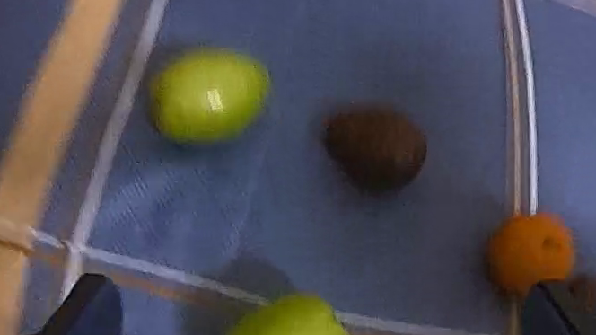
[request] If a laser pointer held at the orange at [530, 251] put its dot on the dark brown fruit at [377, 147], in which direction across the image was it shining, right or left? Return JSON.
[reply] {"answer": "left"}
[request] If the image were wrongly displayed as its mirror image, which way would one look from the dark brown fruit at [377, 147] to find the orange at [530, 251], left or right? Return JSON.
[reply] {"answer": "left"}
